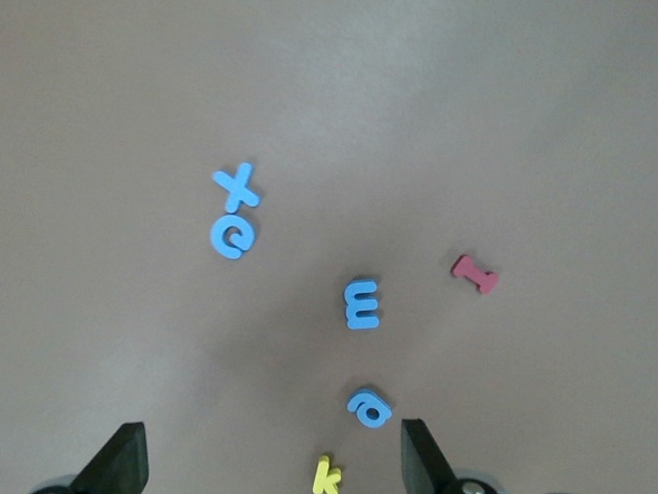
To get the tool pointing straight at the small blue foam letter at (x=365, y=321), which way do I go and by how much?
a. 6 cm to the right and 0 cm up b. 6 cm to the left and 0 cm up
-> a
Teleop check — nudging the hand 8.5 cm forward, would it still be short of the small blue foam letter at (x=365, y=321)?
a. No b. Yes
-> b
